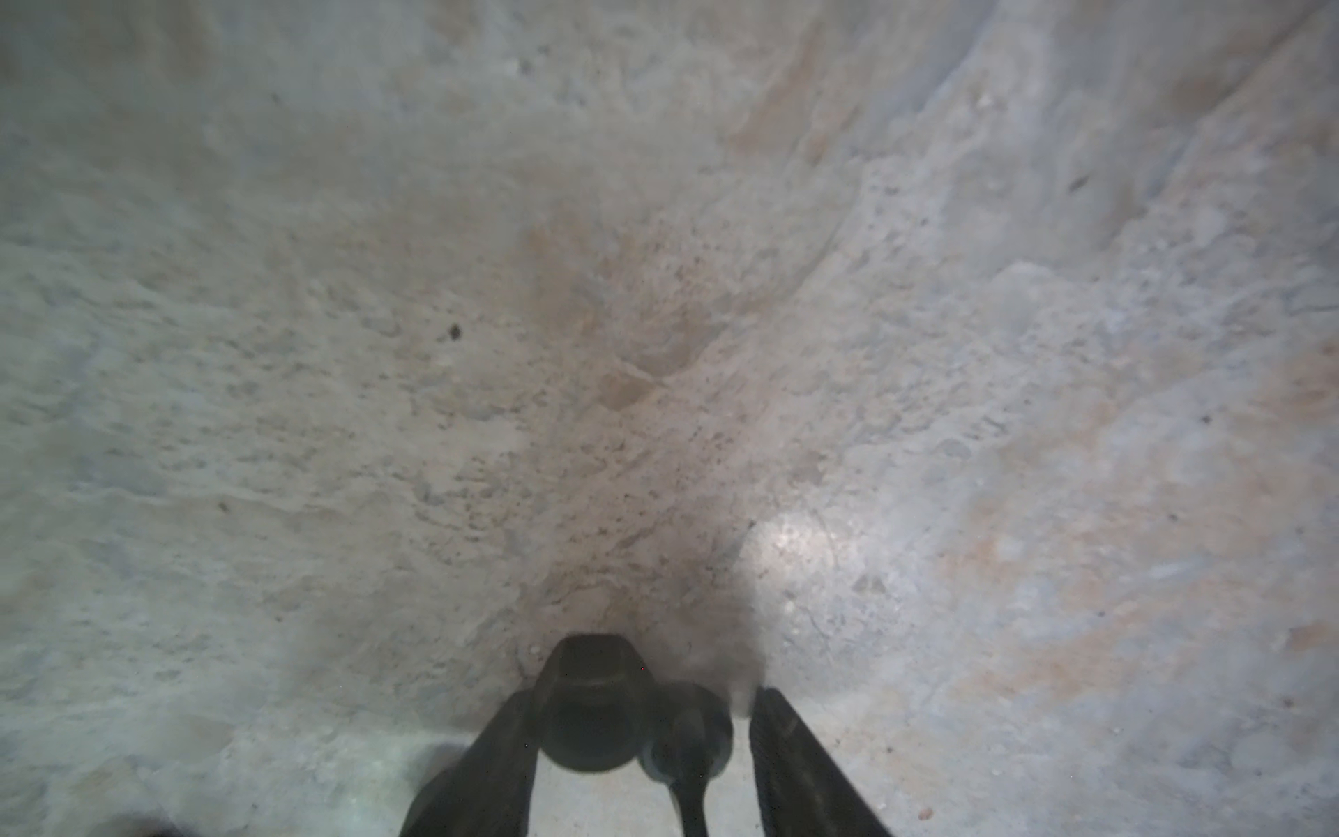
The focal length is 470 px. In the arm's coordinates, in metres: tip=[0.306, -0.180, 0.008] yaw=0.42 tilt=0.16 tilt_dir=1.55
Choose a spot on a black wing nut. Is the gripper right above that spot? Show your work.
Black wing nut: at (692, 730)
Going straight down, the gripper lands at: (643, 714)
Error right in the image: about 0.009 m
Error up in the image: about 0.001 m
Image right, in the arm's axes = (cos(yaw), sin(yaw)) = (cos(0.42), sin(0.42)) = (0.913, 0.408)
Image up, in the arm's axes = (-sin(yaw), cos(yaw)) = (-0.408, 0.913)
Move = error right * image right + error up * image up = 0.009 * (0.913, 0.408) + 0.001 * (-0.408, 0.913) = (0.008, 0.005) m
New position = tip + move = (0.306, -0.180) + (0.008, 0.005) = (0.314, -0.175) m
Distance to move = sqrt(0.008^2 + 0.005^2) = 0.009 m
Lined up (within 0.02 m)? 0.009 < 0.02, so yes
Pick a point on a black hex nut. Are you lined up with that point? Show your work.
Black hex nut: at (591, 709)
Going straight down, the gripper lands at: (643, 714)
Error right in the image: about -0.010 m
Error up in the image: about 0.010 m
Image right, in the arm's axes = (cos(yaw), sin(yaw)) = (cos(0.42), sin(0.42)) = (0.913, 0.408)
Image up, in the arm's axes = (-sin(yaw), cos(yaw)) = (-0.408, 0.913)
Move = error right * image right + error up * image up = -0.010 * (0.913, 0.408) + 0.010 * (-0.408, 0.913) = (-0.013, 0.005) m
New position = tip + move = (0.306, -0.180) + (-0.013, 0.005) = (0.293, -0.175) m
Distance to move = sqrt((-0.013)^2 + 0.005^2) = 0.014 m
Lined up (within 0.02 m)? 0.014 < 0.02, so yes
